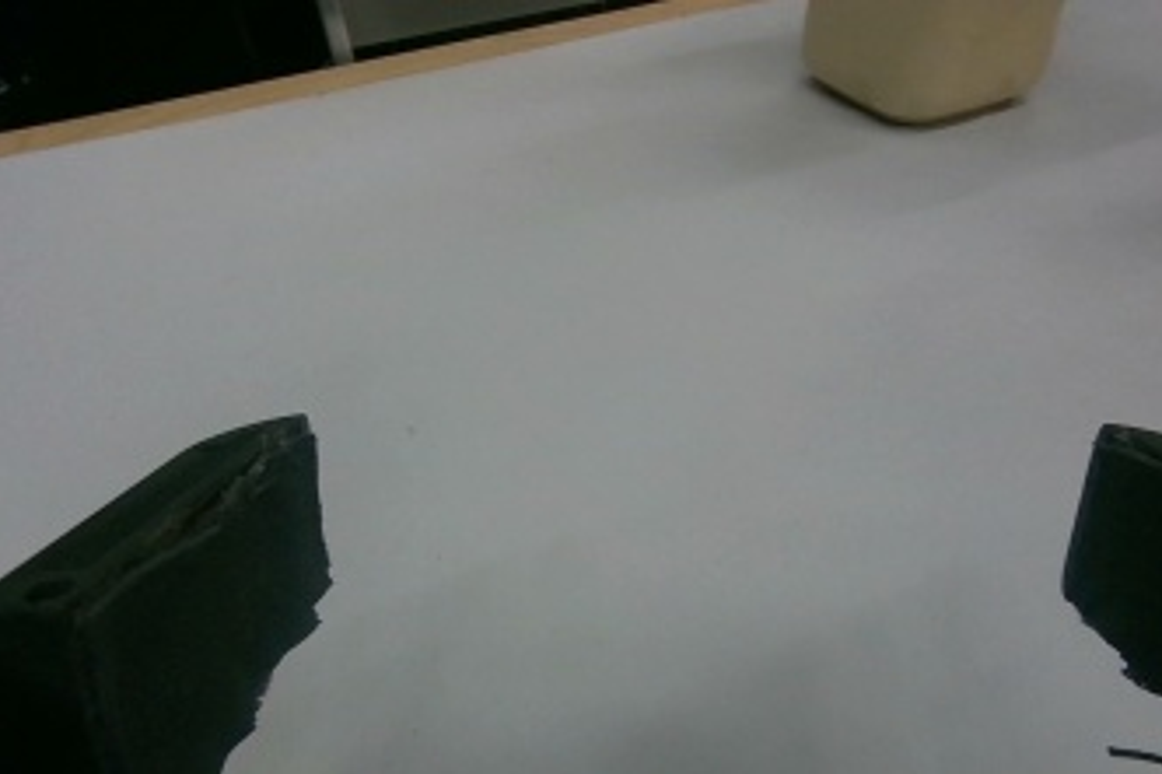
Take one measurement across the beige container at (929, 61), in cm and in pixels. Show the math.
Real span: about 9.7 cm
Edge pixels: (806, 61), (1048, 61)
Span in the image = 1048 - 806 = 242 px
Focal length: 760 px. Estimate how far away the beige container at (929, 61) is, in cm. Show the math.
Depth = focal length * real span / span in the image = 760 * 9.7 / 242 = 30.5 cm
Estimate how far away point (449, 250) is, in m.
0.26
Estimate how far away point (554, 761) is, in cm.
13.3
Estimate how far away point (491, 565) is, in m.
0.16
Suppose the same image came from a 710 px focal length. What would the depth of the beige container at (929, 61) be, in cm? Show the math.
Depth = focal length * real span / span in the image = 710 * 9.7 / 242 = 28.5 cm
